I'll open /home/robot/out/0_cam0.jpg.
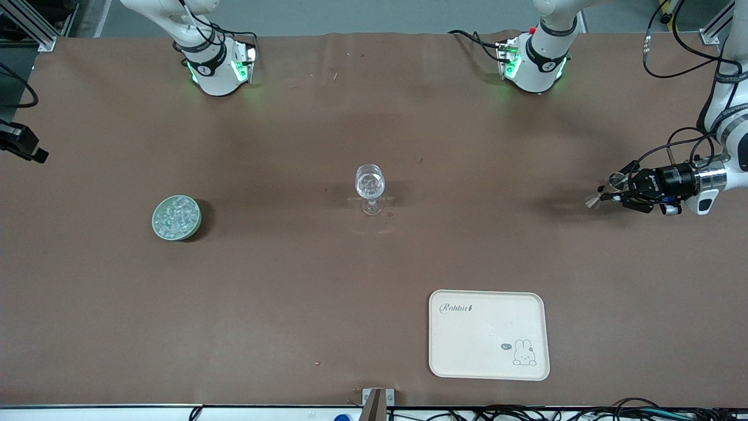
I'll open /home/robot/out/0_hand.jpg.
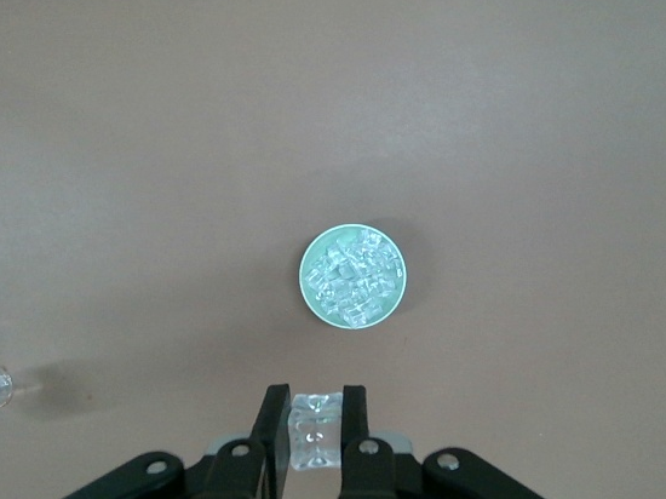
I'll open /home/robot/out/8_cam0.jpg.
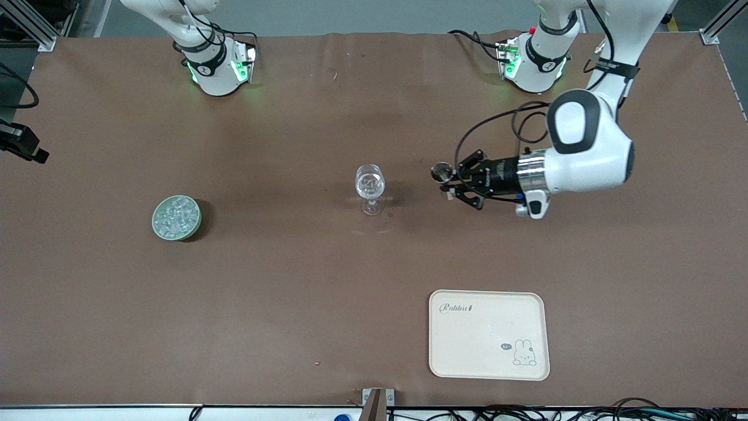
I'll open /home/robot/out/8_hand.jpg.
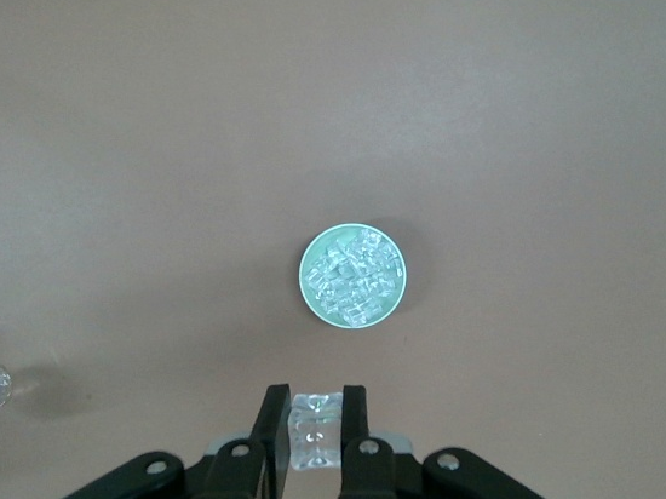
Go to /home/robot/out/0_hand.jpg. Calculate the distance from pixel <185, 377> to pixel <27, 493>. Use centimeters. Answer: It's about 31.1 centimetres.
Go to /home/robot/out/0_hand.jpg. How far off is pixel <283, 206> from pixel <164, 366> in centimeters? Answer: approx 28.6 centimetres
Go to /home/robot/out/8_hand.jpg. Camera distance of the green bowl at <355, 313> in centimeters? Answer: The camera is 59.7 centimetres from the green bowl at <355, 313>.
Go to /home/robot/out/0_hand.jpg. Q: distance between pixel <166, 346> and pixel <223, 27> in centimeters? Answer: Just about 43.9 centimetres.
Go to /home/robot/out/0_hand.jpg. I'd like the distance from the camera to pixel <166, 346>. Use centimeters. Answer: 66.8 centimetres or so.
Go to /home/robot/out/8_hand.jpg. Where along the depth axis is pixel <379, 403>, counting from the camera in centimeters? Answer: That's 66.4 centimetres.
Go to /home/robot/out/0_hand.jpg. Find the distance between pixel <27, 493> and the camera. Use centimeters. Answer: The depth is 71.5 centimetres.
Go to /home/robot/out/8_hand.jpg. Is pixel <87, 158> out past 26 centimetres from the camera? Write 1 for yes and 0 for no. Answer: 1
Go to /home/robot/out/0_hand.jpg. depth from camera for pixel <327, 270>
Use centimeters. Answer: Close to 59.8 centimetres.
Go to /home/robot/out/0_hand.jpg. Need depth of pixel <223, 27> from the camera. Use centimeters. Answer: It's about 59.8 centimetres away.
